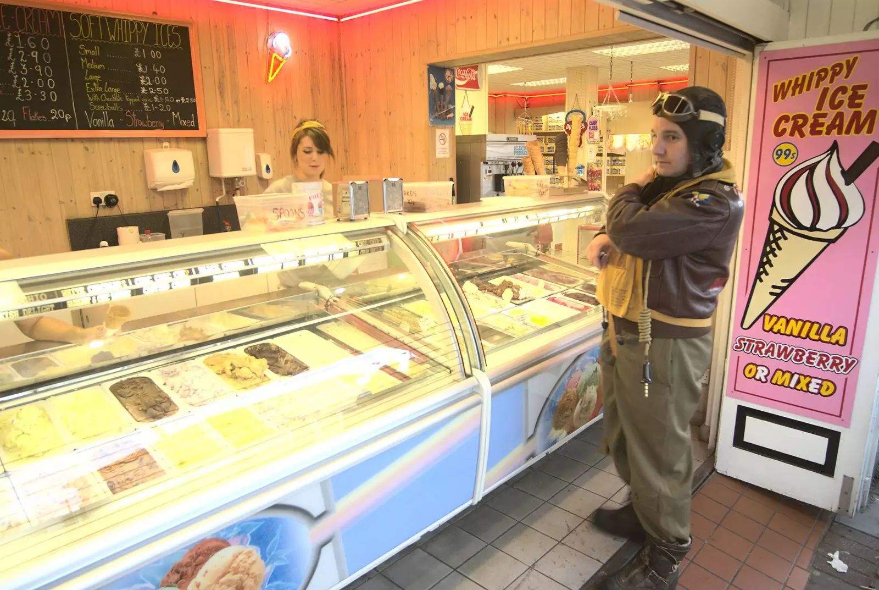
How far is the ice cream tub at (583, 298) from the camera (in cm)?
384.4
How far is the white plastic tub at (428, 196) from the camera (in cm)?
311.3
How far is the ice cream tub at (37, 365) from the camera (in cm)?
228.4
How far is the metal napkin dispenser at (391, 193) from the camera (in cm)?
295.7
